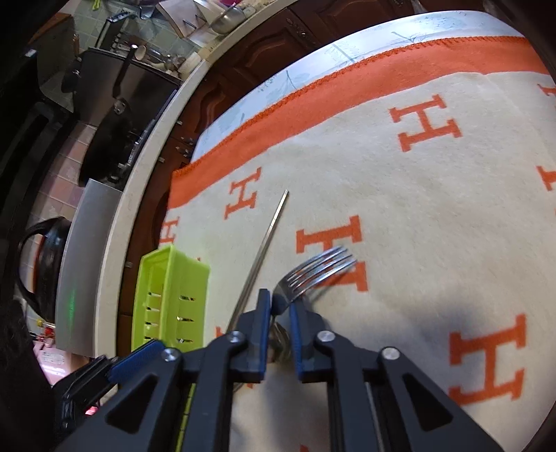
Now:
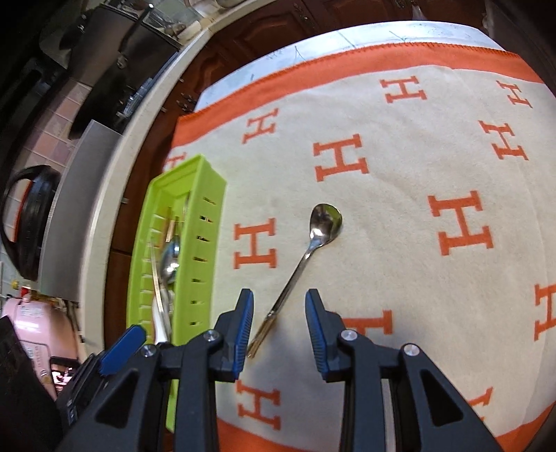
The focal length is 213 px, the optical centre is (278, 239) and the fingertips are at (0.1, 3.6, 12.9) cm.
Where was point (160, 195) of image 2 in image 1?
[152, 271]
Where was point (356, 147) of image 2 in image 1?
[354, 242]
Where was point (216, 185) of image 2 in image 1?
[195, 277]
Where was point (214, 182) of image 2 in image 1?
[192, 275]
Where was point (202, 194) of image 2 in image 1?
[177, 294]
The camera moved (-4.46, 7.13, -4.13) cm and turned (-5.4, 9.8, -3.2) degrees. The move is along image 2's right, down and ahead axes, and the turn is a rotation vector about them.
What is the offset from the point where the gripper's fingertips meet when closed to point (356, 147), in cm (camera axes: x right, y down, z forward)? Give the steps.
Match in image 1: (354, 242)
Lens distortion: too large to triangulate
Depth by eye ≈ 16.3 cm
Right of the camera ≈ 6.7 cm
Down from the camera ≈ -7.9 cm
Offset = (right, down, depth) − fingertips = (6.7, -7.9, 16.3) − (0.1, 3.6, 12.9) = (6.6, -11.5, 3.4) cm
Between the fingers? no
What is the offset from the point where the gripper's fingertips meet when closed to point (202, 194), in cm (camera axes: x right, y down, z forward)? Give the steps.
Match in image 1: (177, 294)
Lens distortion: too large to triangulate
Depth by eye ≈ 19.5 cm
Right of the camera ≈ -7.4 cm
Down from the camera ≈ -4.3 cm
Offset = (right, down, depth) − fingertips = (-7.4, -4.3, 19.5) − (0.1, 3.6, 12.9) = (-7.5, -7.9, 6.6) cm
Between the fingers? no
